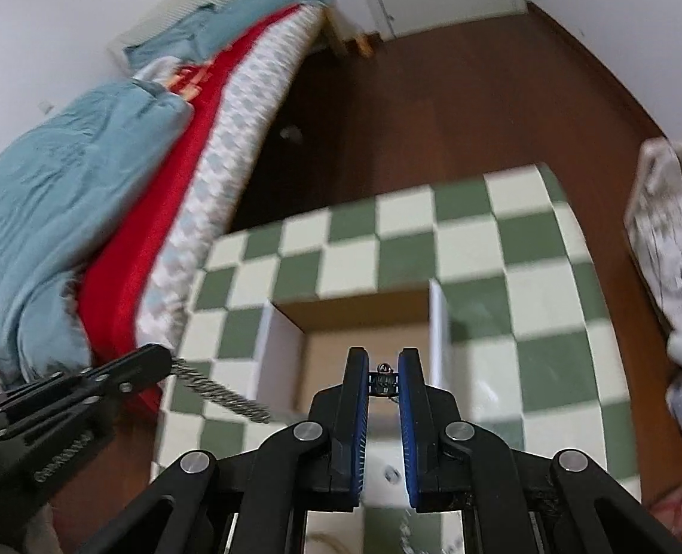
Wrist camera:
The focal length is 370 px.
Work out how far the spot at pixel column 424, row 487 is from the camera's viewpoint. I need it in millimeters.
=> It's about 64 millimeters away.
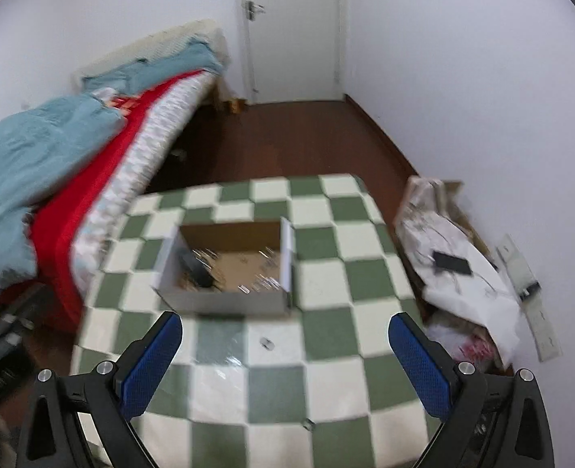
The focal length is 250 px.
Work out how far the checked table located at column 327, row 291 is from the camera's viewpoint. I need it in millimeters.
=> It's about 354 millimeters away.
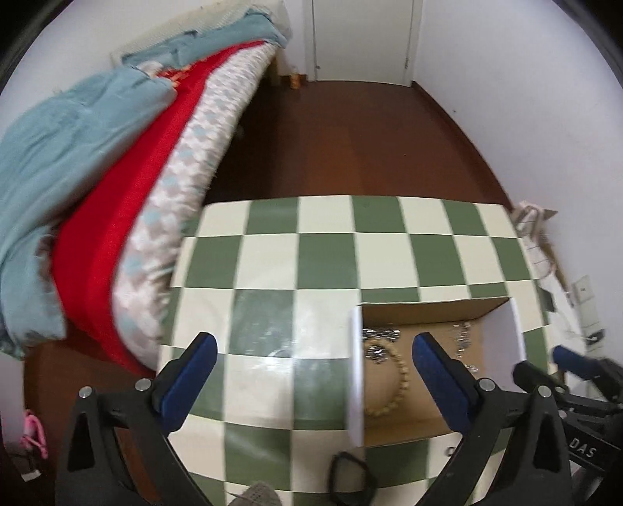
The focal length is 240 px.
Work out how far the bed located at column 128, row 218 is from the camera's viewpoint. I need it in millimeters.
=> It's about 291 millimeters away.
